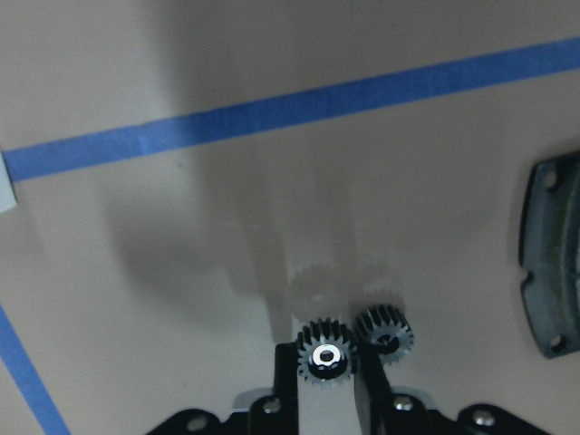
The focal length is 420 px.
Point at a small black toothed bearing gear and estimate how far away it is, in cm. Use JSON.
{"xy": [324, 342], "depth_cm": 15.1}
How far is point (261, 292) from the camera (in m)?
0.16
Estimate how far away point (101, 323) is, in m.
0.15
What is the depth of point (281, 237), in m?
0.15
